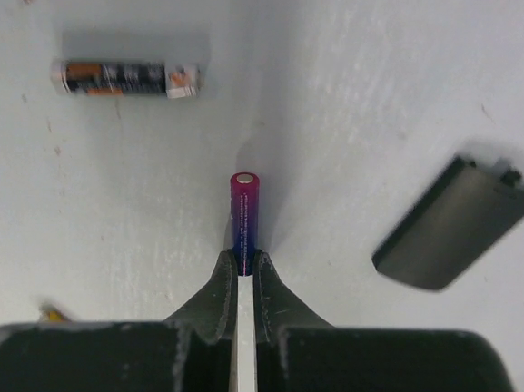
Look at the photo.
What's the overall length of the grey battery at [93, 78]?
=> 43 mm
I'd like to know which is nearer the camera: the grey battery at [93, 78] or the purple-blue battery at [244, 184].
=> the grey battery
